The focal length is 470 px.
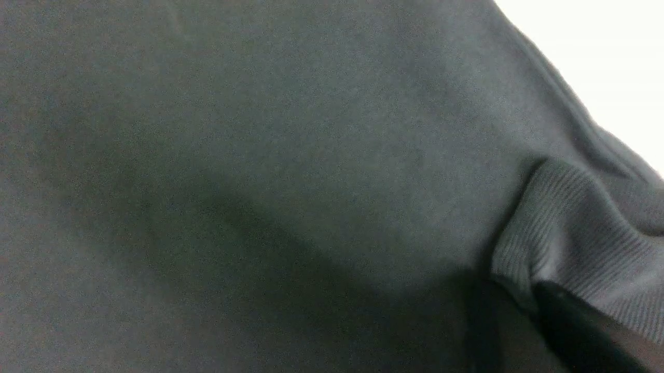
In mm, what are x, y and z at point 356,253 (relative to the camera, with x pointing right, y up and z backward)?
(4, -16, -128)

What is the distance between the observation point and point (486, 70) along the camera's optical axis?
0.408 feet

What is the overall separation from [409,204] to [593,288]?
0.05 m

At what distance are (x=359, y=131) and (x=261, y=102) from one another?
0.089 ft

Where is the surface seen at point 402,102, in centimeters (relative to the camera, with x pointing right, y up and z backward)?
(1.6, 2.5, -12.5)

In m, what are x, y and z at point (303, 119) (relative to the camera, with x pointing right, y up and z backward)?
(-0.010, 0.020, -0.124)

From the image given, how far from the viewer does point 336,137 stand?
0.12m

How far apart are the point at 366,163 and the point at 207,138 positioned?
0.138ft

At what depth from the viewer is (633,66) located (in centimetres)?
12.4

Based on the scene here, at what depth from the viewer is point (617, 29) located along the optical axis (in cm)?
12.3

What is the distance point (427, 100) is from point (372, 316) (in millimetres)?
61

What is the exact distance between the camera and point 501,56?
124 mm

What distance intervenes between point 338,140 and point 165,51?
4.9 centimetres

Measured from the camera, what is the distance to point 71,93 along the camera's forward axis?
11.7 cm

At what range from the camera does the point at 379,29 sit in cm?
12.4

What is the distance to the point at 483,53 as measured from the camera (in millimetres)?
124

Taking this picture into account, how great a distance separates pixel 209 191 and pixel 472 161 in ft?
0.23

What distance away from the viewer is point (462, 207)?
0.13 meters
